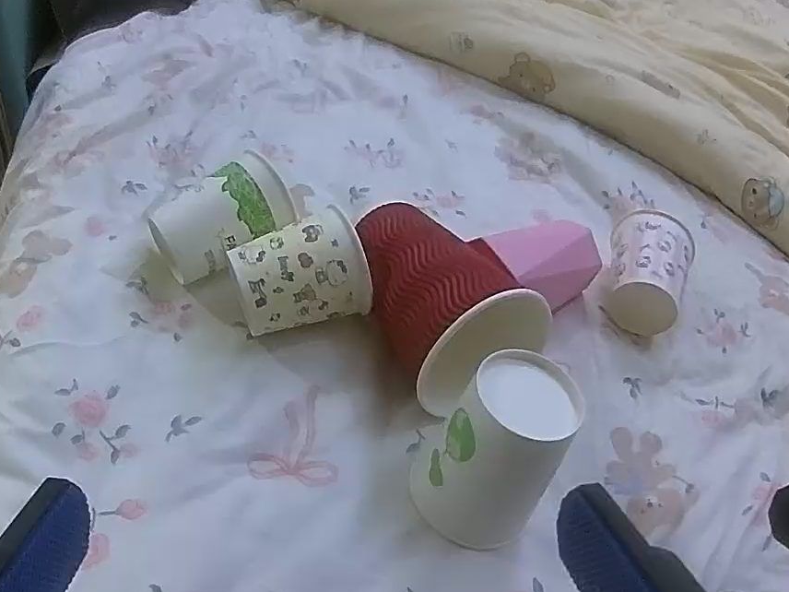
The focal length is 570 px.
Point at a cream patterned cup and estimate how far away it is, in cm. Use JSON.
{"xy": [300, 278], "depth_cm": 31.0}
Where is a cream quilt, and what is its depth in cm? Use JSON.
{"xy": [687, 39], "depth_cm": 63.9}
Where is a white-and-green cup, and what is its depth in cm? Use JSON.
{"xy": [217, 219], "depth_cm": 34.0}
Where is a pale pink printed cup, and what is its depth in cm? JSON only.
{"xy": [650, 274], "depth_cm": 33.1}
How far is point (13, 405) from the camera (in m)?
0.275
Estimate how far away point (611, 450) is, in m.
0.295
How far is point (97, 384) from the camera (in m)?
0.302
